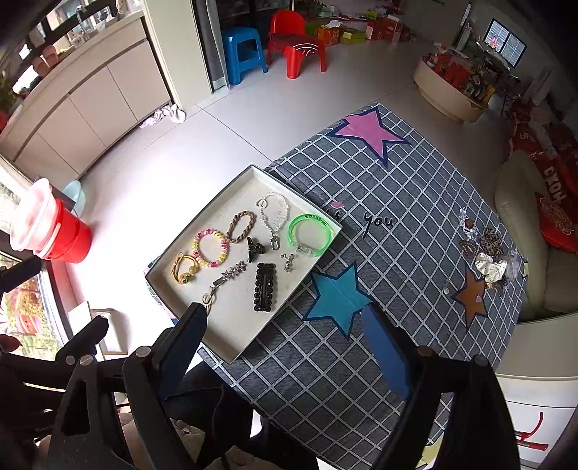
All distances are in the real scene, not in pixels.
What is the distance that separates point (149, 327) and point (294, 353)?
2.816 feet

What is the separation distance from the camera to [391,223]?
406 millimetres

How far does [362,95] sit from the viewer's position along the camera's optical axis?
133.9cm

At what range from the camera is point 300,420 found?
0.957 feet

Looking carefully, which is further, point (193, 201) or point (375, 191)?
point (193, 201)

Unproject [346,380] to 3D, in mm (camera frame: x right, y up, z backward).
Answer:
(109, -226, -318)

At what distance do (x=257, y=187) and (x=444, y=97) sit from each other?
78.05 inches

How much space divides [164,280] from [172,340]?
1.076 feet

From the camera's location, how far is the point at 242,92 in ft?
4.292

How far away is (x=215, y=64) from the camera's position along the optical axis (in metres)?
1.096

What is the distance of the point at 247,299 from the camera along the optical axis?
35.4 centimetres

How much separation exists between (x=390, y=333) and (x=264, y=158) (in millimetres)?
1161

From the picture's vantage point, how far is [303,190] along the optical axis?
421 millimetres

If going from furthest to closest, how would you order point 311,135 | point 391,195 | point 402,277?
1. point 311,135
2. point 391,195
3. point 402,277

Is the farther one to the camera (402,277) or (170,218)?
(170,218)

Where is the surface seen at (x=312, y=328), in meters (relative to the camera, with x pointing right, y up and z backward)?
(0.048, -0.133, -0.346)

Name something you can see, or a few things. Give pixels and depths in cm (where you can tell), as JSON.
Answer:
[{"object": "blue stool", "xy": [242, 51]}, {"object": "red bucket", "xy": [61, 235]}, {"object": "clear bead bracelet", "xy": [273, 213]}, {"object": "pink-yellow coil bracelet", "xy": [211, 248]}, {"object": "checked tablecloth", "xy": [397, 188], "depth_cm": 43.2}, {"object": "green bangle", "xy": [310, 234]}]

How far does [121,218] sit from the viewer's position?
1.003m
